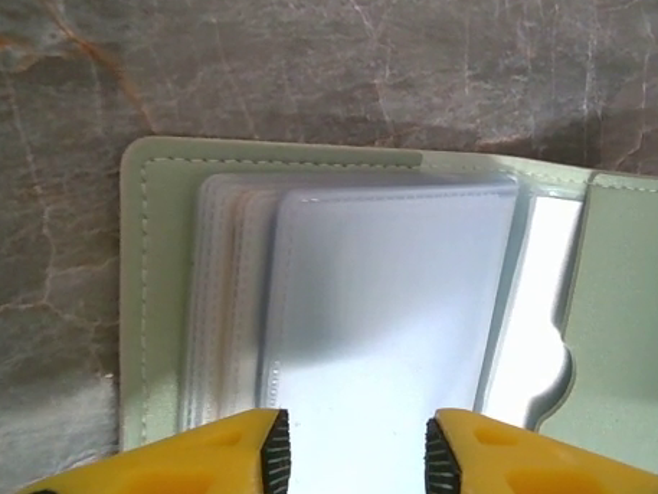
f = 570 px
Query: Distance of the point at <648, 297> relative to the point at <62, 179>?
Options: 71 mm | 138 mm
Result: 138 mm
Query: Say whether the point at <255, 162> sits closer to the lens than the point at <569, 91> does.
Options: Yes | No
Result: Yes
Query: I want to know how far the point at <596, 162> is from the point at <569, 91>.
Options: 23 mm | 13 mm
Result: 23 mm
Query: The point at <596, 162> and the point at <490, 72>: which of them is farther from the lens?
Options: the point at <596, 162> | the point at <490, 72>
Result: the point at <596, 162>
Query: Depth check: is the point at <648, 297> in front of the point at <62, 179> from the camera's point of view?
Options: Yes | No
Result: No
Query: Give the depth of the point at <13, 487> relative to the camera.
Options: 230 mm | 105 mm
Result: 105 mm
Query: How much is the distance from the point at <490, 72> to the point at <13, 487>?
Options: 67 mm | 123 mm | 224 mm | 409 mm
Result: 123 mm
